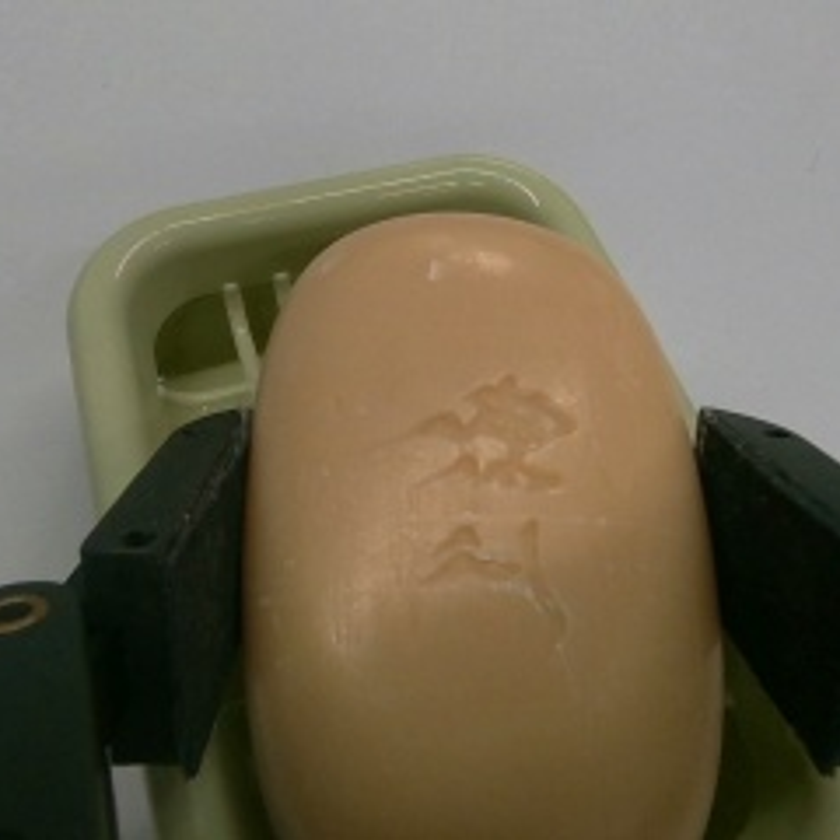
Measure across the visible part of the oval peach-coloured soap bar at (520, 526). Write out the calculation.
Physical size ~ 5.1 cm
Opposite edges: (250, 526), (705, 526)
Size in pixels = 705 - 250 = 455 px
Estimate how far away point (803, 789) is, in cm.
8.3
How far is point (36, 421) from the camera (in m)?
0.139
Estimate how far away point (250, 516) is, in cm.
8.5
